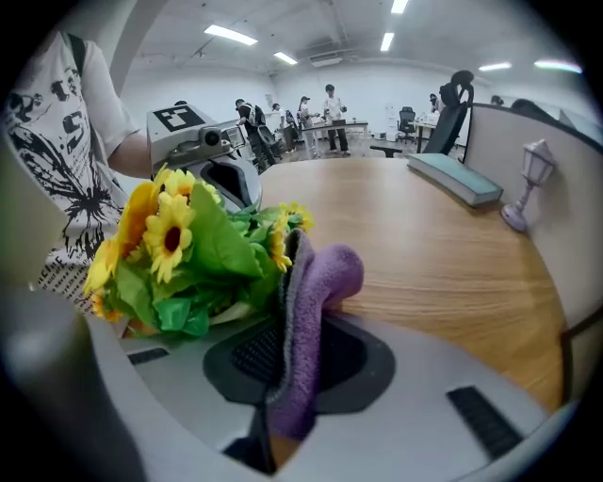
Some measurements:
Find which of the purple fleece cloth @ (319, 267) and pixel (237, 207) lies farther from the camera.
pixel (237, 207)
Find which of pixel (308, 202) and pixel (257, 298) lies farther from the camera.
pixel (308, 202)
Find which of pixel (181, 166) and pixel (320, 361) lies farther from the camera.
pixel (181, 166)
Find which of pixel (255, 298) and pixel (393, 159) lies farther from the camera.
pixel (393, 159)
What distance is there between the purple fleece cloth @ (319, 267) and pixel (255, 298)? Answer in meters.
0.050m
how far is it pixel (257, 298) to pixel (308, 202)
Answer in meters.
0.244m
